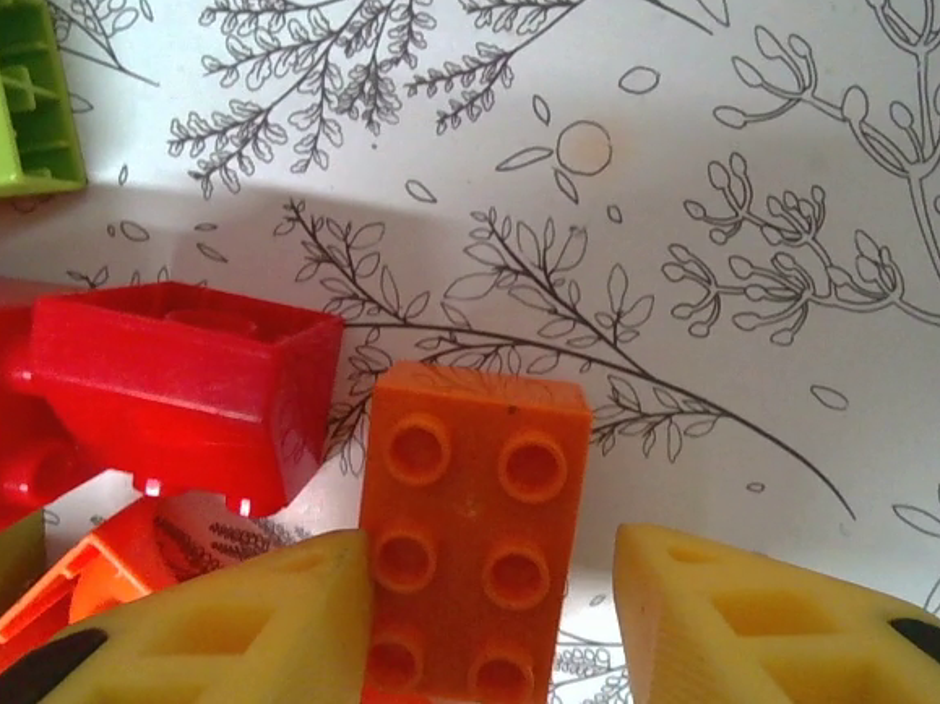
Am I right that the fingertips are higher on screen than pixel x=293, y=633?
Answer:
Yes.
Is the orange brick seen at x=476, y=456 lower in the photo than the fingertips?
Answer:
No.
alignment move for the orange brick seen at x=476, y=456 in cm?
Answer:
Left by 0.3 centimeters, then up by 1.6 centimeters.
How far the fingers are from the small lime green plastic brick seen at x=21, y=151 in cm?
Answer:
9.9 centimeters.
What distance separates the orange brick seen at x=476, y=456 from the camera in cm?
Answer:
8.8 centimeters.
